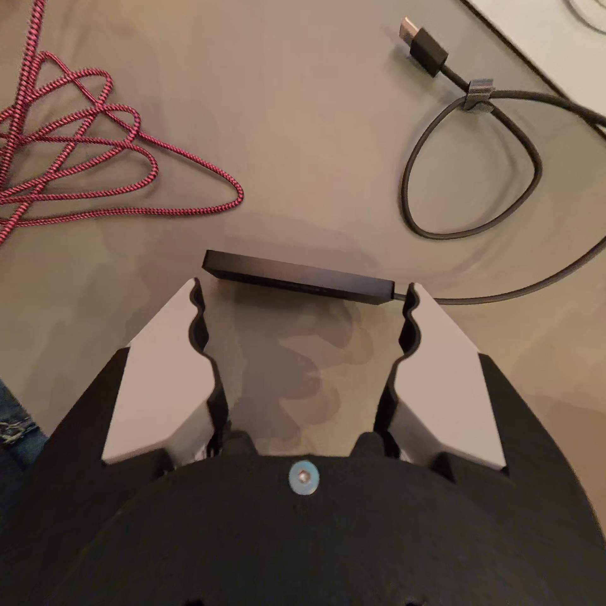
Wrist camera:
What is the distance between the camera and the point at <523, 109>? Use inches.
6.9 inches

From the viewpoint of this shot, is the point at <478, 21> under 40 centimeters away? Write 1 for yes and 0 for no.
1

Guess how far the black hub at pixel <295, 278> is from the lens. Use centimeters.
14.0 centimeters

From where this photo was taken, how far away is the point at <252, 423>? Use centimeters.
16.5 centimeters

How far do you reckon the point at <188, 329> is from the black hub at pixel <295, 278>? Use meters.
0.065 meters

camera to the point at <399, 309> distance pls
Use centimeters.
16.9 centimeters

